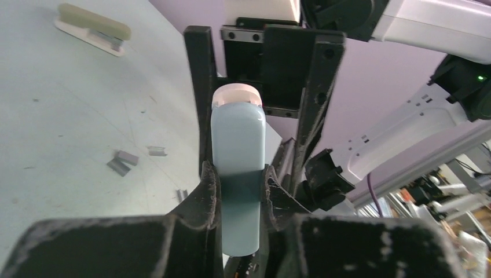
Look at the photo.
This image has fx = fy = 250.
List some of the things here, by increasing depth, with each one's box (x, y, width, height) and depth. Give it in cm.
- gray tape piece: [107, 158, 24, 19]; 32.1 cm
- gray tape piece: [116, 151, 23, 15]; 33.9 cm
- gray tape piece: [147, 147, 20, 9]; 38.4 cm
- beige stapler: [54, 3, 77, 54]; 42.9 cm

